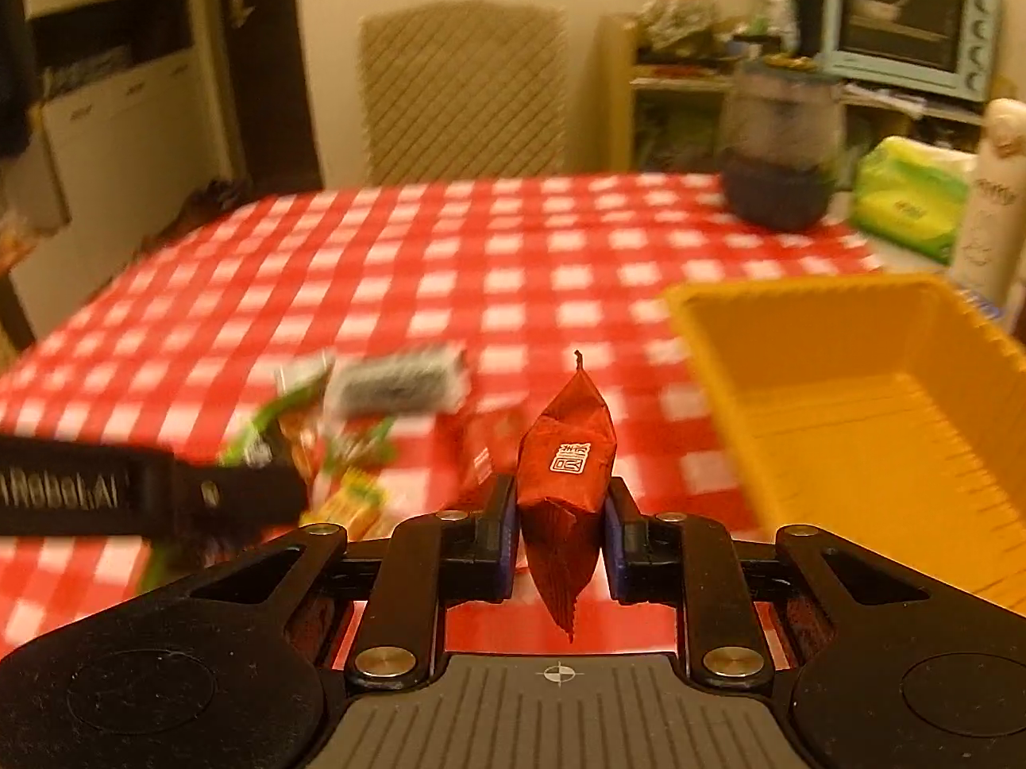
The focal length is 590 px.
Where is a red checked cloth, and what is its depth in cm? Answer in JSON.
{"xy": [535, 270], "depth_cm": 47.8}
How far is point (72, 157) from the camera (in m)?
1.59
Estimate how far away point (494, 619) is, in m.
0.23
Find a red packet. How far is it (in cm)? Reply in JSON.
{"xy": [570, 445], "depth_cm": 13.1}
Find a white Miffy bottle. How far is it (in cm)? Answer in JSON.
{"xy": [989, 237], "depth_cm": 39.8}
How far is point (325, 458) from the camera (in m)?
0.29
